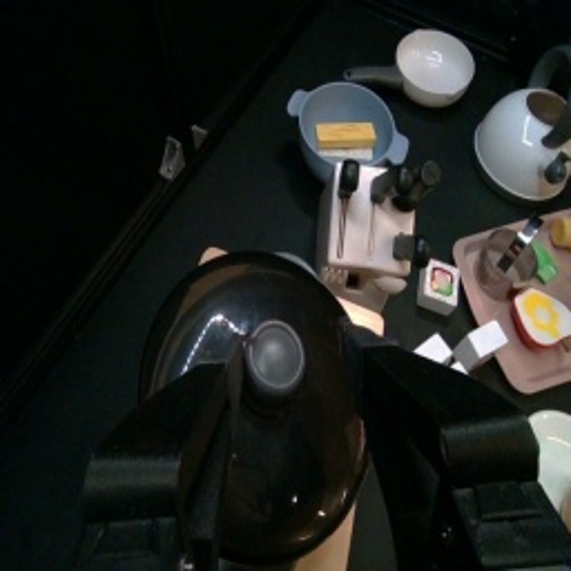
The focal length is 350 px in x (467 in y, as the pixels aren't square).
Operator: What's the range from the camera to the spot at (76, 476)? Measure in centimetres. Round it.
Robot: ~31 centimetres.
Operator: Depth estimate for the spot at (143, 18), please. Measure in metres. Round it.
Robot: ~0.33 metres.
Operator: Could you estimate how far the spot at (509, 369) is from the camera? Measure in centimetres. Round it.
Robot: ~35 centimetres.
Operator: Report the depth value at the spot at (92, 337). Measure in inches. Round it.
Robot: ~14 inches.
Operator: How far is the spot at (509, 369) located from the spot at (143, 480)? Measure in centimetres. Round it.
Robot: ~38 centimetres.
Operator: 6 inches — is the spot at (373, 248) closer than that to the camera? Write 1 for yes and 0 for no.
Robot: 0
